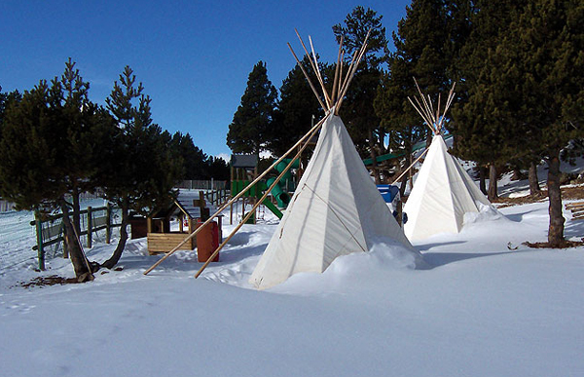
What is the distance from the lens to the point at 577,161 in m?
22.9

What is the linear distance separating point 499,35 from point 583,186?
6655mm

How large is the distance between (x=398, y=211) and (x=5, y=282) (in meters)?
7.96

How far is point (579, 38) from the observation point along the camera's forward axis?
6.73 metres

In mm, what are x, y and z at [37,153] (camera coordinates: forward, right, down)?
(6500, -4212, -580)

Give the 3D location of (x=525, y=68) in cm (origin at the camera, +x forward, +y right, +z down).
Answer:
(710, 421, -216)

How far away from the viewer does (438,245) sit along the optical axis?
319 inches

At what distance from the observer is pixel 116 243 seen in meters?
10.5

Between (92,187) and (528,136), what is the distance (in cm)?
824

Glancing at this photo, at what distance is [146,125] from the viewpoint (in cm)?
802

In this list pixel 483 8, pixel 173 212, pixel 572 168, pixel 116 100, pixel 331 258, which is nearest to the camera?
pixel 331 258

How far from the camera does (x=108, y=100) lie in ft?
25.8

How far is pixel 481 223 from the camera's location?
9805mm

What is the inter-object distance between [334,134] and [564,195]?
1186cm

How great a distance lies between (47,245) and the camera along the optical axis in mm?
8711

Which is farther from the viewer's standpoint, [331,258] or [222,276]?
[222,276]

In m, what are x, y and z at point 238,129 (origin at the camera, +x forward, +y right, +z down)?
(31.09, -4.20, -4.70)

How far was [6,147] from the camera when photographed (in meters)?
6.49

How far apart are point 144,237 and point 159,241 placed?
1848 millimetres

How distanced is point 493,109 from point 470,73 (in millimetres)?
9042

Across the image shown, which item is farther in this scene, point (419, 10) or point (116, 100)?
point (419, 10)

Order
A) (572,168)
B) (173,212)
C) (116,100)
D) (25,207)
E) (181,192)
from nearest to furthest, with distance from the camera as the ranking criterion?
(25,207), (116,100), (173,212), (572,168), (181,192)
